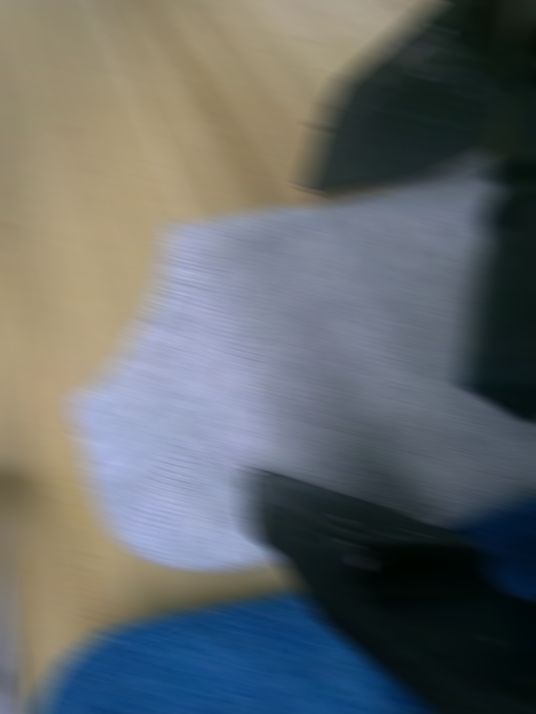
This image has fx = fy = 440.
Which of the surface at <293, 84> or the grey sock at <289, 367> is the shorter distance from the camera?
The grey sock at <289, 367> is nearer the lens.
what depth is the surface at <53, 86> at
The depth is 18.6cm.
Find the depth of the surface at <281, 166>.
I'd estimate 12.3cm.
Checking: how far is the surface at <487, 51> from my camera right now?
Roughly 6.0cm.
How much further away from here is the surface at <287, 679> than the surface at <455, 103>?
2.1cm, approximately.
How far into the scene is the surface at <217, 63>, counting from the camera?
Roughly 14.3cm.
